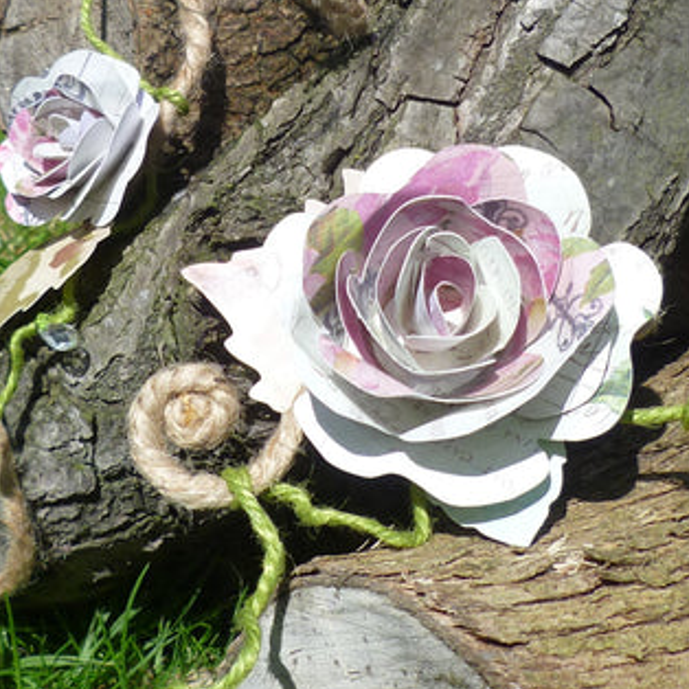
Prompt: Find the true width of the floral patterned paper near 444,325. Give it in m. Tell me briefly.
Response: Around 0.100 m, I'd say.

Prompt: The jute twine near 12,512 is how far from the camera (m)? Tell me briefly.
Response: Roughly 0.447 m from the viewpoint.

